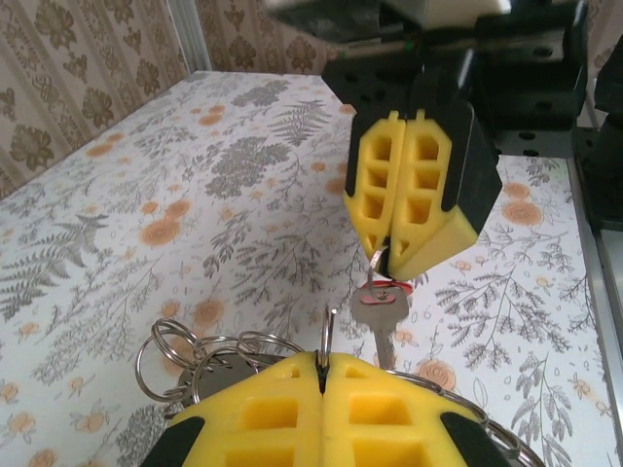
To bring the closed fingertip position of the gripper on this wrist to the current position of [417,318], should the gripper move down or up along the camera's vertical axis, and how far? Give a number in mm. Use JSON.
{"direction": "down", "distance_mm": 37}

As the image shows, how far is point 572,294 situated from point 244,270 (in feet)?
0.974

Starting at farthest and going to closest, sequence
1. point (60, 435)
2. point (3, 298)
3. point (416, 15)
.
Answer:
1. point (3, 298)
2. point (60, 435)
3. point (416, 15)

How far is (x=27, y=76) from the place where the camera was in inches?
22.08

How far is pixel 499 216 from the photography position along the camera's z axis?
40.2cm

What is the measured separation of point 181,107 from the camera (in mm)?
698

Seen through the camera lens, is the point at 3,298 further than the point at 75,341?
Yes

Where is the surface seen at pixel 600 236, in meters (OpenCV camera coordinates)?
(0.281, 0.003, 0.369)

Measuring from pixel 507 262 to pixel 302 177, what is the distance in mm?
259

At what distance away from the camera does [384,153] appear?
0.160m

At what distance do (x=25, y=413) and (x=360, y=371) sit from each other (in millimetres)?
330

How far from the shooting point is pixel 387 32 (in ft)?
0.489

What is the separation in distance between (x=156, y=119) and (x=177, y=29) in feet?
0.935

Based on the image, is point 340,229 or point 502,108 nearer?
point 502,108

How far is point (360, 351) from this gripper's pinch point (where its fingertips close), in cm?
21.9

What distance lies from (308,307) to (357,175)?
0.656ft

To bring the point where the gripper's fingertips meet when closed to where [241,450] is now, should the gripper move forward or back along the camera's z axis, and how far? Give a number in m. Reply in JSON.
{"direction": "back", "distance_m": 0.034}

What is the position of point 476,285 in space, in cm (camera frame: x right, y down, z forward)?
(14.5, 4.6, 33.9)

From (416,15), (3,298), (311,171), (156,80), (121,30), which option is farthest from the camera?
(156,80)

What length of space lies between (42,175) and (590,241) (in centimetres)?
70.9

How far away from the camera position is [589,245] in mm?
361

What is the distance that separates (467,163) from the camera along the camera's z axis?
5.36 inches

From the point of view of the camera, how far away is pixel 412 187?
147 millimetres

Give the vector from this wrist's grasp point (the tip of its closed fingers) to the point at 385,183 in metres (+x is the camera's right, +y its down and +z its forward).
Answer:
(0.029, -0.056, 0.068)

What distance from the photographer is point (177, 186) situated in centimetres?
50.3

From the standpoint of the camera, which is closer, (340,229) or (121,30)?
(340,229)

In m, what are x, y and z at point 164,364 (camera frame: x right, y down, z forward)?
(-0.124, 0.107, 0.309)
